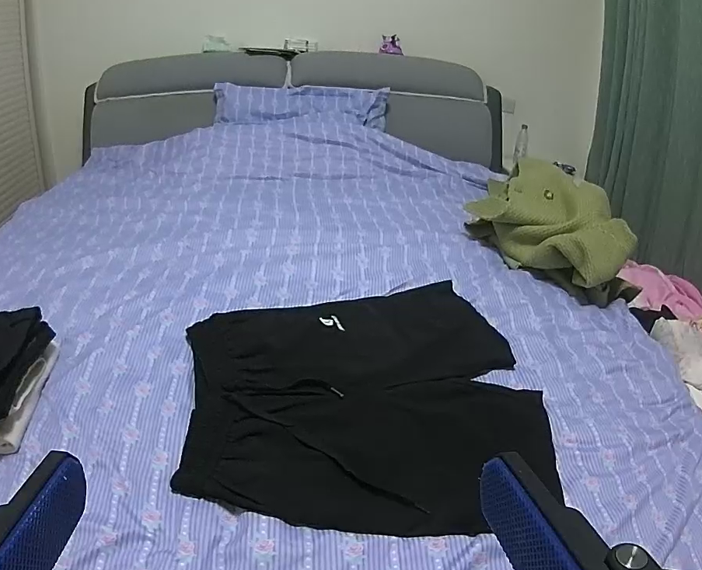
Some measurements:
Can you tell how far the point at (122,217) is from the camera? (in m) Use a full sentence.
The camera sees the point at (122,217) at a depth of 1.205 meters.
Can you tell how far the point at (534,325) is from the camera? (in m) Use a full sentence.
The camera sees the point at (534,325) at a depth of 0.904 meters.
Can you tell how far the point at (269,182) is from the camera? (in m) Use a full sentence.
The camera sees the point at (269,182) at a depth of 1.489 meters.
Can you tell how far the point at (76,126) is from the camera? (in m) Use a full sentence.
The camera sees the point at (76,126) at a depth of 2.174 meters.
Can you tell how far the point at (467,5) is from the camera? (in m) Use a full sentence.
The camera sees the point at (467,5) at a depth of 2.012 meters.
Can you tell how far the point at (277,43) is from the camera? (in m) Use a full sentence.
The camera sees the point at (277,43) at a depth of 2.081 meters.
